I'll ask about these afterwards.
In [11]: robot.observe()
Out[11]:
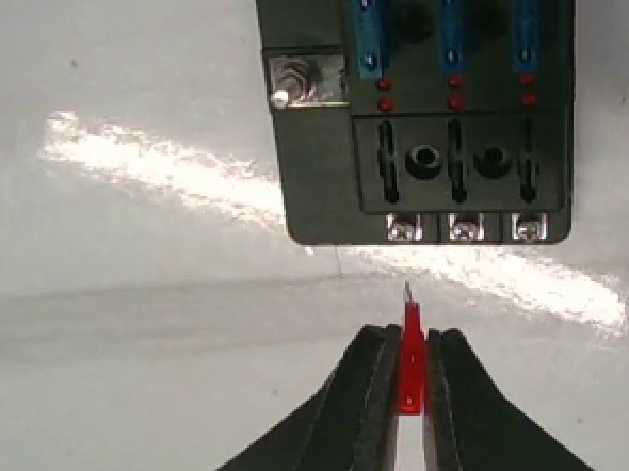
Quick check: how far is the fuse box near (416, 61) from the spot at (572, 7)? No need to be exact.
approx. 3 centimetres
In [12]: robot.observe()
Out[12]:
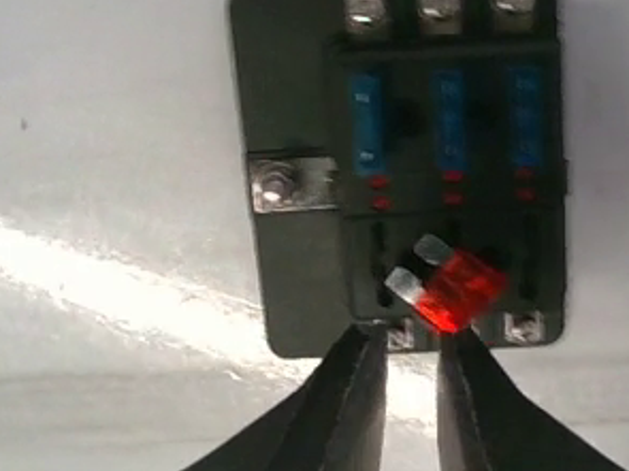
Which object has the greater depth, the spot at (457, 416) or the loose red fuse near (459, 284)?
the loose red fuse near (459, 284)
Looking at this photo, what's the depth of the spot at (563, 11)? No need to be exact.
approx. 17 centimetres
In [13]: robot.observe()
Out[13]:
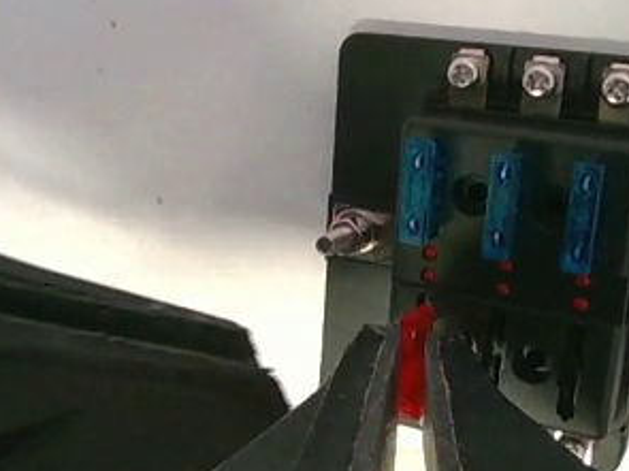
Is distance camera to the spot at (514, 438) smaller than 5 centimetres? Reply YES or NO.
NO
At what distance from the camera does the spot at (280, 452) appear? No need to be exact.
approx. 9 centimetres
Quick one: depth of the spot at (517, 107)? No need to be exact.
approx. 16 centimetres
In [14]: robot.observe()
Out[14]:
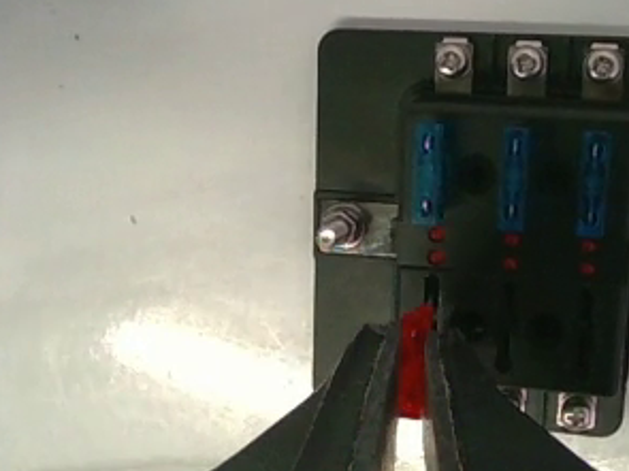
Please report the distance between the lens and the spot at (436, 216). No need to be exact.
approx. 16 centimetres
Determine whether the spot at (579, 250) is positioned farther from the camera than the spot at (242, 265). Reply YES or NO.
NO
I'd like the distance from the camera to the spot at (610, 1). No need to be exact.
approx. 16 centimetres
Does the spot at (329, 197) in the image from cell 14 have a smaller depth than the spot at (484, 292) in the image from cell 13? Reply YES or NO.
NO
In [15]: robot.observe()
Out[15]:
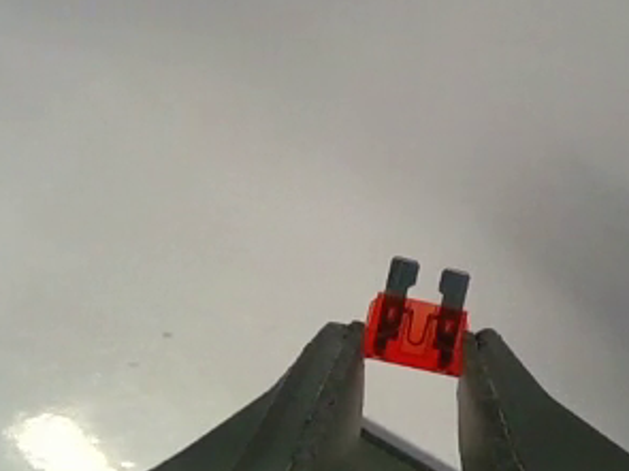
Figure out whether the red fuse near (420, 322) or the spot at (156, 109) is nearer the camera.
the red fuse near (420, 322)
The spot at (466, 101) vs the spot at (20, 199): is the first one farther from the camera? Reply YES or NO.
NO
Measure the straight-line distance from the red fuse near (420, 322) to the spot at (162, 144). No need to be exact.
approx. 12 centimetres
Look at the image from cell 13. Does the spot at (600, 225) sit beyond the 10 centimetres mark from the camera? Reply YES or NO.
YES
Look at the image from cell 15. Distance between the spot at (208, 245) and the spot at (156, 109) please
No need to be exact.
approx. 4 centimetres
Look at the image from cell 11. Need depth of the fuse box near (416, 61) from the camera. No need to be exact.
approx. 17 centimetres
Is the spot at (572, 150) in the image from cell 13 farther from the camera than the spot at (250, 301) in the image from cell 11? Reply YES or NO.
NO
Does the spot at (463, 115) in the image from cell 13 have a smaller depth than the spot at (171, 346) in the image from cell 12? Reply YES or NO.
YES
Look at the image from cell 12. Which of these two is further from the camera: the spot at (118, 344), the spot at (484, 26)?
the spot at (118, 344)
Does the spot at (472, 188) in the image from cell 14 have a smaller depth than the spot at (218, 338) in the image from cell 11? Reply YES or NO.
YES
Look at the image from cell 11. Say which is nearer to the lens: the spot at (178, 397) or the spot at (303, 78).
the spot at (303, 78)
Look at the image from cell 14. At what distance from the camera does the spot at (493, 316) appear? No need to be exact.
approx. 16 centimetres
